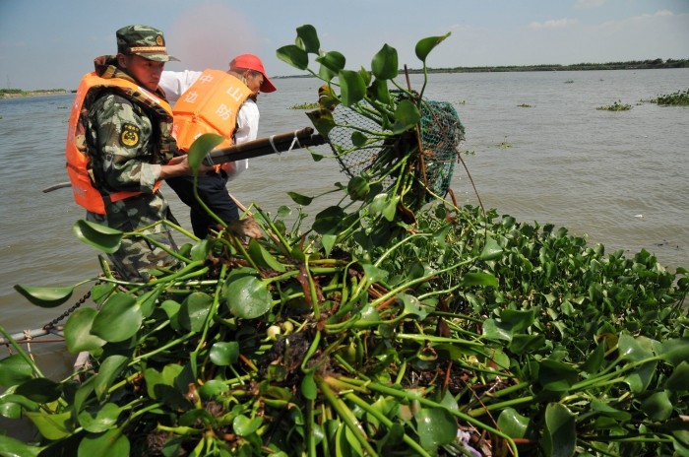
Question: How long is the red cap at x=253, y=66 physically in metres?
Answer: It comes to about 0.28 metres.

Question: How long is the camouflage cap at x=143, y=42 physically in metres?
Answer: I'd guess 0.27 metres.

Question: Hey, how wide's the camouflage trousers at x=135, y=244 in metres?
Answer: About 0.35 metres, judging by the image.

